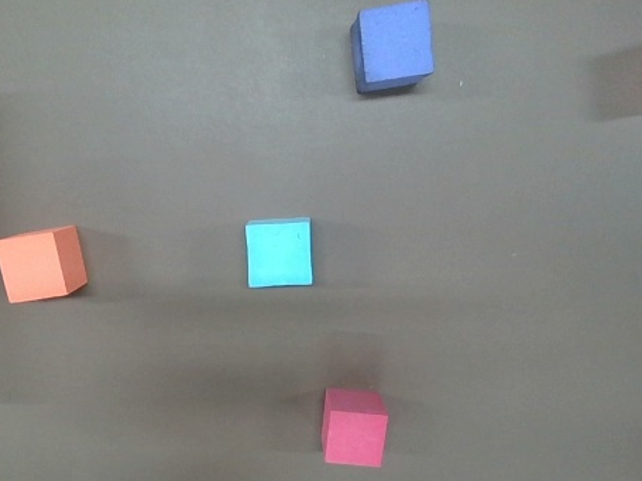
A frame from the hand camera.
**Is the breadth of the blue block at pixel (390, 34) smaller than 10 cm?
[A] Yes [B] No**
A

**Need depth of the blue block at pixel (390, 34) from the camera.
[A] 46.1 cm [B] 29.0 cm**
A

